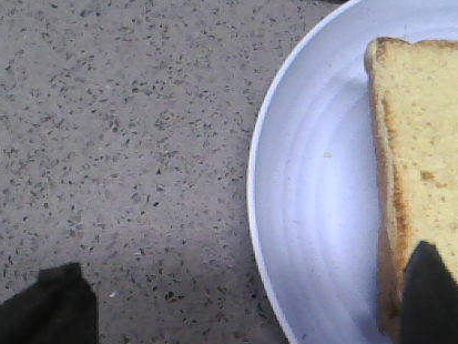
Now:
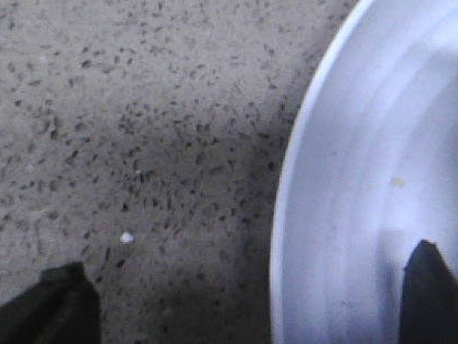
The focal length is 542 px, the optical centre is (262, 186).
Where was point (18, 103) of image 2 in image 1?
[95, 111]
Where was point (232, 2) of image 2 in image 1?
[226, 56]
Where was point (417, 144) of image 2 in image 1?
[340, 134]
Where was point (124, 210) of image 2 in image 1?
[159, 172]
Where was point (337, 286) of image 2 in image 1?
[290, 209]
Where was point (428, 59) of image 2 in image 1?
[344, 84]
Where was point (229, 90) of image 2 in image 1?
[223, 104]
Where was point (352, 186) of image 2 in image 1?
[299, 155]
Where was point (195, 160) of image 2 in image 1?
[203, 144]
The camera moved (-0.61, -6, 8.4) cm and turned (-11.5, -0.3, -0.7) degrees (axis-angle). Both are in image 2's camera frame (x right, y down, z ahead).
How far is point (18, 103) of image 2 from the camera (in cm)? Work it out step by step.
Match in image 1: (95, 111)
Lens distortion: small
With the camera's turn undone = (95, 111) rotated by (11.5, 0.3, 0.7) degrees = (91, -7)
Shift in y = -7 - 103 = -110 px
Pixels from centre = -7 - 186 = -193 px
Depth = (focal length × move down - pixels from centre × move ahead) / shift = (542 × (-6) - (-193) × 8.4) / (-110) = (-3252 - (-1621.2)) / (-110) = -1630.8 / (-110) = 14.8 cm
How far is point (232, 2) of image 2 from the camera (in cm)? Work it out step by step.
Match in image 1: (226, 56)
Lens distortion: small
With the camera's turn undone = (226, 56) rotated by (11.5, 0.3, 0.7) degrees = (229, -67)
Shift in y = -67 - 2 = -69 px
Pixels from centre = -67 - 186 = -253 px
Depth = (focal length × move down - pixels from centre × move ahead) / shift = (542 × (-6) - (-253) × 8.4) / (-69) = (-3252 - (-2125.2)) / (-69) = -1126.8 / (-69) = 16.3 cm
